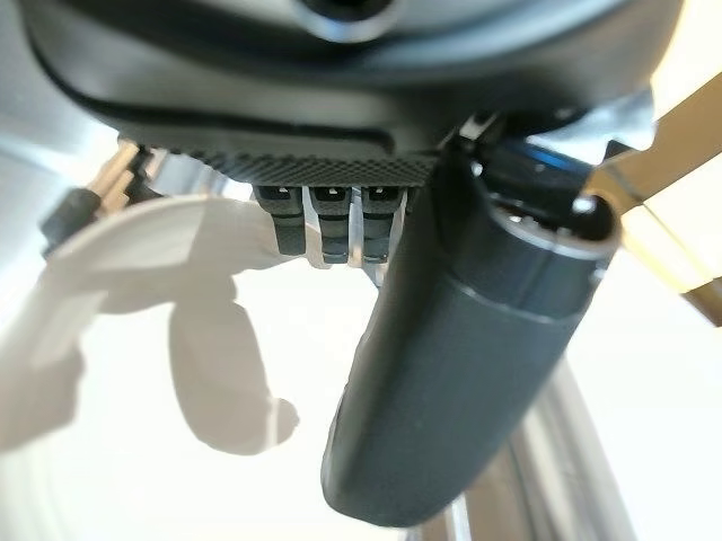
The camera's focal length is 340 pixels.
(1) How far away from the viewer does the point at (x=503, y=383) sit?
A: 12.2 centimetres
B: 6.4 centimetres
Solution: B
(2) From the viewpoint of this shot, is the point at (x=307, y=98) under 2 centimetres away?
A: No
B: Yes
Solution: A
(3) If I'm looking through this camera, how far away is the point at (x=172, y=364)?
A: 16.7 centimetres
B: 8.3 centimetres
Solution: A
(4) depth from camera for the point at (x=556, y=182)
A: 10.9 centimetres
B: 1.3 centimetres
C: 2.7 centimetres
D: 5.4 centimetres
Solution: D
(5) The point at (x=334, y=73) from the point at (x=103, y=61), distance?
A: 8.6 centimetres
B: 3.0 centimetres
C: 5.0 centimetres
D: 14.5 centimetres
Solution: B
